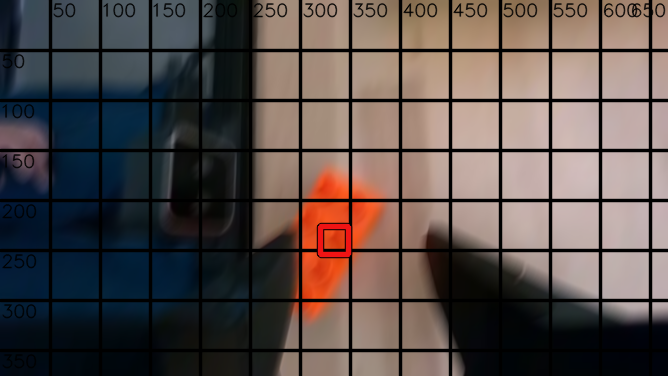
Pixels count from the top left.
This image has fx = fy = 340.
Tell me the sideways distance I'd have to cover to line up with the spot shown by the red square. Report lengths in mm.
left 11 millimetres

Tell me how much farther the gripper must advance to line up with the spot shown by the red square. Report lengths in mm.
about 44 millimetres

